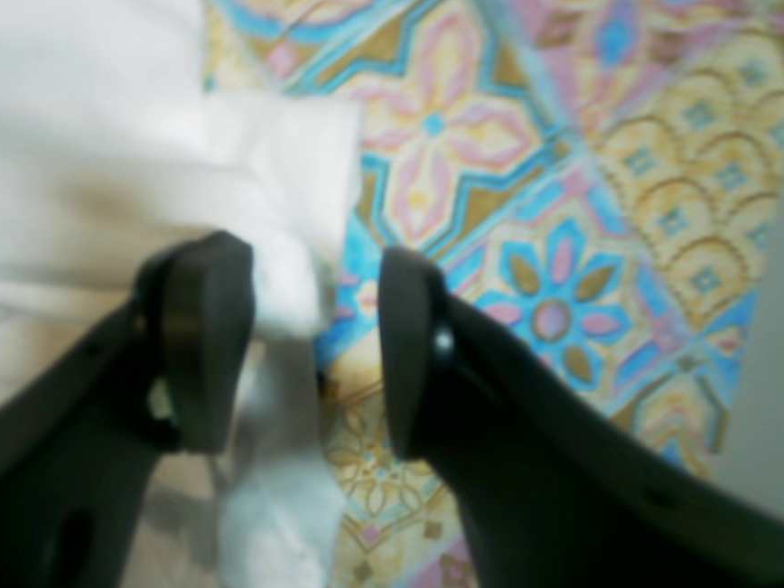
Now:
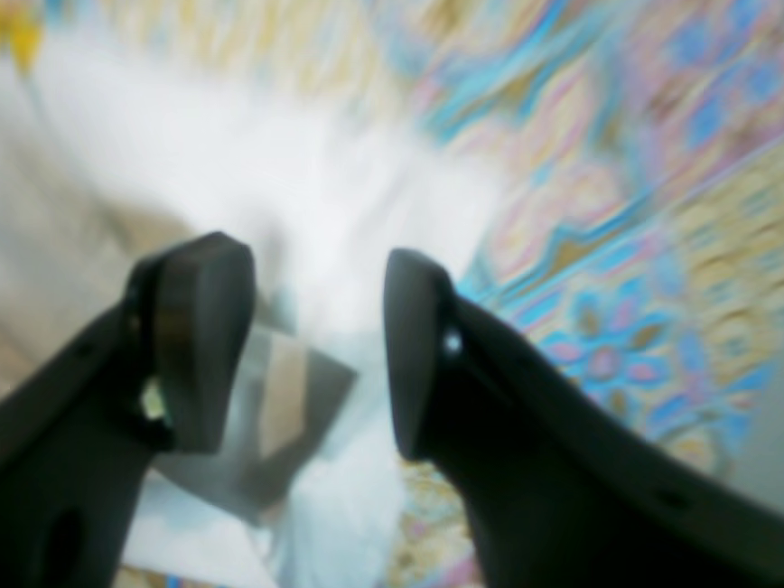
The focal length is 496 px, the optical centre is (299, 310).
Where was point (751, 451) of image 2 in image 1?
[749, 396]
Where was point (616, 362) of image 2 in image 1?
[566, 317]
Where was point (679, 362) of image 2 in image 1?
[642, 306]
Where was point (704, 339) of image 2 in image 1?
[667, 276]
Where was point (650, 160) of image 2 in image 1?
[562, 84]
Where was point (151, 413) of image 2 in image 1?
on the gripper
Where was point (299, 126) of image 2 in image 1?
[152, 110]
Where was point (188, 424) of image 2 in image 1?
on the gripper
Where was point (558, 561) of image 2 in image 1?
on the gripper
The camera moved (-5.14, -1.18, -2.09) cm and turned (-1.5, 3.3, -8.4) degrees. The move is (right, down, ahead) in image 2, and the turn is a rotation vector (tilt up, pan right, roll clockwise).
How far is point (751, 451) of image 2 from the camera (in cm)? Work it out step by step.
Match in image 1: (749, 396)
Lens distortion: small
With the camera's turn undone = (749, 396) rotated by (1.5, -3.3, 8.4) degrees = (682, 438)
Shift in x = 682 − 751 = -69 px
Pixels from centre = 682 − 299 = 383 px
Depth = (focal length × move right − pixels from centre × move ahead) ÷ shift = (496 × (-5.14) − 383 × (-2.09)) ÷ (-69) = (-2549.44 − (-800.47)) ÷ (-69) = -1748.97 ÷ (-69) = 25.3 cm
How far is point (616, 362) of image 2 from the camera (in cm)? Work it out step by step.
Match in image 1: (566, 317)
Lens distortion: small
With the camera's turn undone = (566, 317) rotated by (1.5, -3.3, 8.4) degrees = (527, 340)
Shift in x = 527 − 616 = -89 px
Pixels from centre = 527 − 299 = 228 px
Depth = (focal length × move right − pixels from centre × move ahead) ÷ shift = (496 × (-5.14) − 228 × (-2.09)) ÷ (-89) = (-2549.44 − (-476.52)) ÷ (-89) = -2072.92 ÷ (-89) = 23.3 cm
